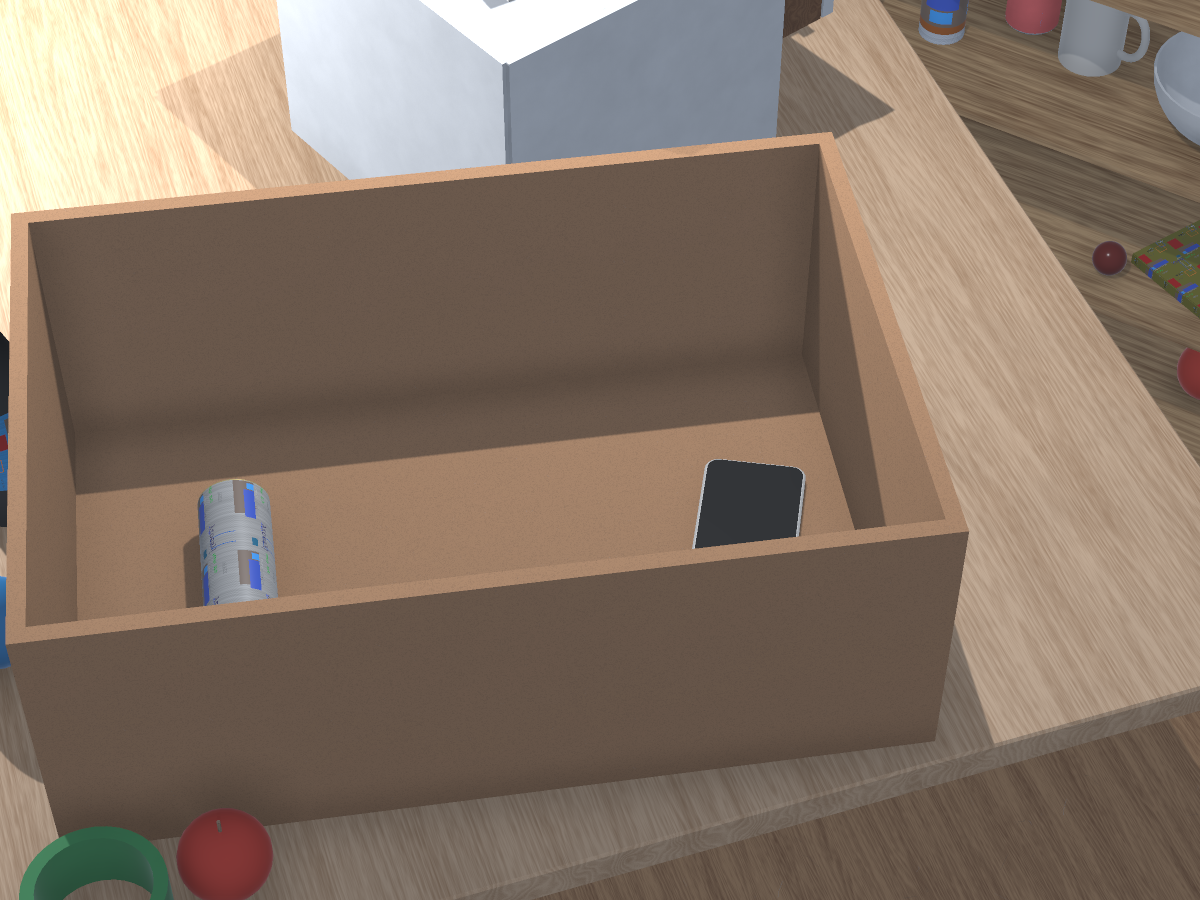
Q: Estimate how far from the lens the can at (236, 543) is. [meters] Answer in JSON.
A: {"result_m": 1.77}
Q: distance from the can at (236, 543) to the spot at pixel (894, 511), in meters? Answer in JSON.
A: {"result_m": 0.47}
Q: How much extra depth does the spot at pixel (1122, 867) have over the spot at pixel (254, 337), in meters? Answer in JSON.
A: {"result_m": 0.87}
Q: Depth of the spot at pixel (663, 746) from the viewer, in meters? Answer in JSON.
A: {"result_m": 1.67}
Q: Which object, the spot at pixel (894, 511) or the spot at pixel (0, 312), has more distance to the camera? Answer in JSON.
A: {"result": "spot at pixel (0, 312)"}
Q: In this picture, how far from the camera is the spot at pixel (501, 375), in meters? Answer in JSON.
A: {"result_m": 1.94}
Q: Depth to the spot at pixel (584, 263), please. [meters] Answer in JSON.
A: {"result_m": 1.87}
